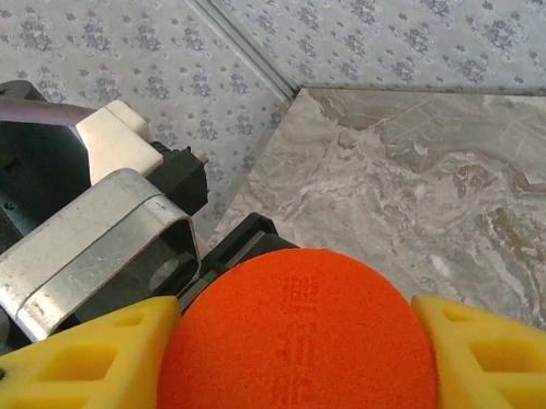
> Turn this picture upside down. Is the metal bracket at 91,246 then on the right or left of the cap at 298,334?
Right
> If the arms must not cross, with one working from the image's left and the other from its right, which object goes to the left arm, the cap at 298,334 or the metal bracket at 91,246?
The metal bracket
